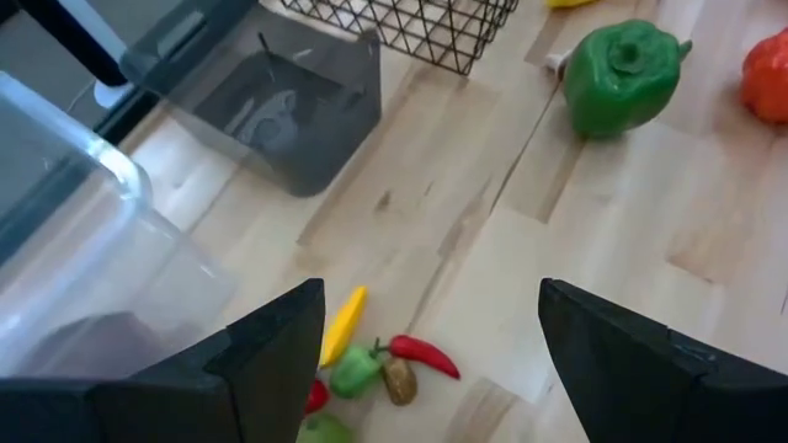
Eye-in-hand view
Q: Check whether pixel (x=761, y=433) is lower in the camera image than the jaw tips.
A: yes
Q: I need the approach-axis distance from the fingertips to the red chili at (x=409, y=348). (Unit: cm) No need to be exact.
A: 14
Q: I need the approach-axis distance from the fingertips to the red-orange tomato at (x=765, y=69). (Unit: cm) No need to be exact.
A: 24
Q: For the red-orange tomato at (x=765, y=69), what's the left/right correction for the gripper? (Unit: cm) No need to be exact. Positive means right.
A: 28
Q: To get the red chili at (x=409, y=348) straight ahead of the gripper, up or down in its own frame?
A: down
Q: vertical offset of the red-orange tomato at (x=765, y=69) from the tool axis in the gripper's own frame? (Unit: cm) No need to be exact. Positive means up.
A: 6
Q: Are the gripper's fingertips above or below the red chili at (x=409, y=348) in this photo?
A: above
